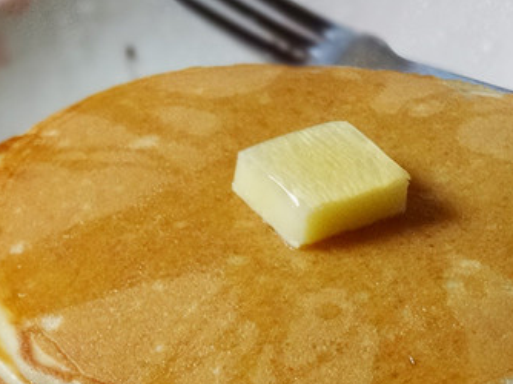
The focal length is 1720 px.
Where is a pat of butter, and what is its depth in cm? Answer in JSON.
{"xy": [320, 182], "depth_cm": 29.6}
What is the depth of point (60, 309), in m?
0.296
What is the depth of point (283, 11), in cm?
39.0
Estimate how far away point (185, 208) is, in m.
0.309
